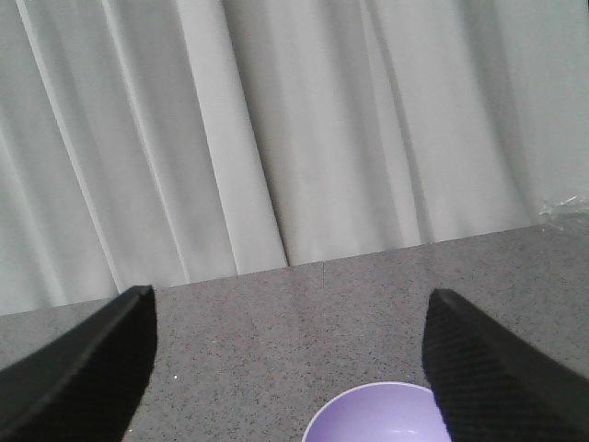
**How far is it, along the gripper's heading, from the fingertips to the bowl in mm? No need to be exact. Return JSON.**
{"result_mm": 209}

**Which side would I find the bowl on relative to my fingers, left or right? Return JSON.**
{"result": "right"}

